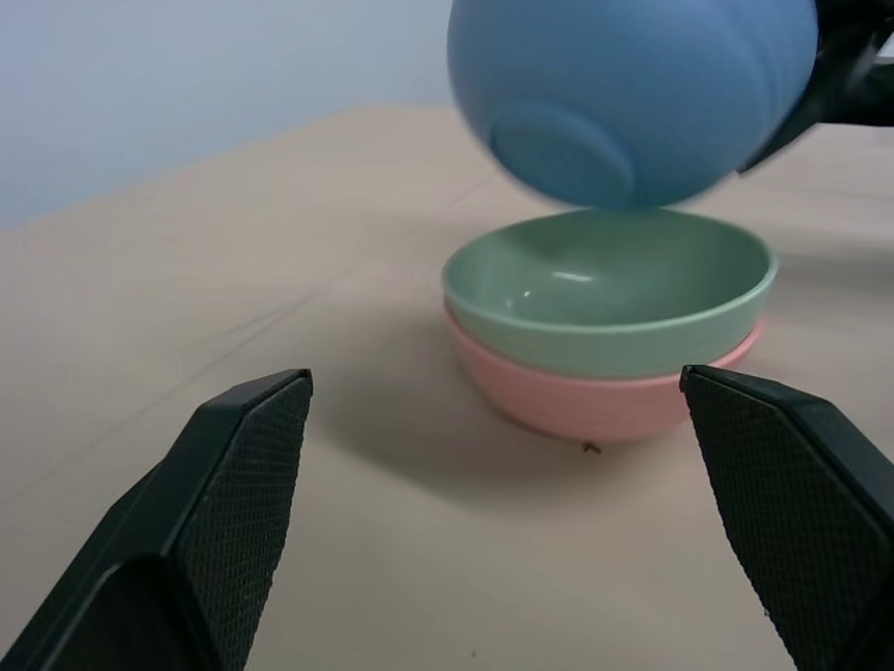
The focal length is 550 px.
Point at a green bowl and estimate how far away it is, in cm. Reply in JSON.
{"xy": [579, 294], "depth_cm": 28.9}
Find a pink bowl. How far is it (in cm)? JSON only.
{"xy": [588, 411], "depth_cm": 21.1}
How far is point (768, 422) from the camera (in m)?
0.07
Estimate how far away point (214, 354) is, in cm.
33.8
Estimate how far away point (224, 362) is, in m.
0.33
